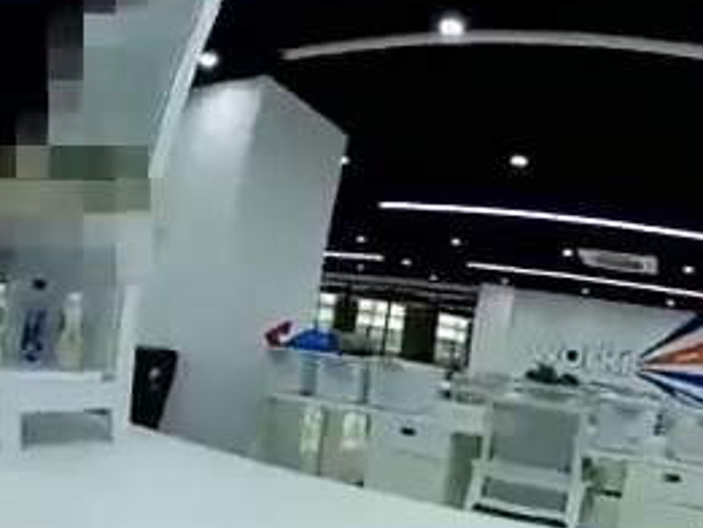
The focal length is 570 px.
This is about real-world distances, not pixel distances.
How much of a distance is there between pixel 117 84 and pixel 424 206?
403.2 cm

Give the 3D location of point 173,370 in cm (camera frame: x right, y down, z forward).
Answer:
(-92.8, 49.4, 280.0)

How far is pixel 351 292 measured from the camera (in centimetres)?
547.4

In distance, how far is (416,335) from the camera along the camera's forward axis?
5.287 m

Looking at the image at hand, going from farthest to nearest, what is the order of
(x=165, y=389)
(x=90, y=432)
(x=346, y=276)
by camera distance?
(x=346, y=276) → (x=165, y=389) → (x=90, y=432)

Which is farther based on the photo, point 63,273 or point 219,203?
point 219,203

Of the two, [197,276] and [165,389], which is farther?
[197,276]

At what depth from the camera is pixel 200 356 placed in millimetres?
2929

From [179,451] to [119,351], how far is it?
286 millimetres

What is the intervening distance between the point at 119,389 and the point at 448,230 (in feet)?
13.925

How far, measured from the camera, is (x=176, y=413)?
2782mm

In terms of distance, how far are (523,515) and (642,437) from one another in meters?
0.625

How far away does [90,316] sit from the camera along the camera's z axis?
1355 mm

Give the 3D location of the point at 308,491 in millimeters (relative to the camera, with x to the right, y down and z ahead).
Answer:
(-102, 456, 1101)

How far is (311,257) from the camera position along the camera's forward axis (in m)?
3.912

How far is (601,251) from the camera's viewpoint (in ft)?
15.721

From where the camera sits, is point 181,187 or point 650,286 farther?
point 650,286

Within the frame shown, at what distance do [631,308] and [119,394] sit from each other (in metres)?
4.640

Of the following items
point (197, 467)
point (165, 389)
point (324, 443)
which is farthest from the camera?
point (324, 443)

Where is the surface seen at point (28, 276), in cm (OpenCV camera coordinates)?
(-93.5, -2.3, 144.9)

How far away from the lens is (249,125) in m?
3.208

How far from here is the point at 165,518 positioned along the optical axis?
827mm

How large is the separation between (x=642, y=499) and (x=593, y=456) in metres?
0.287
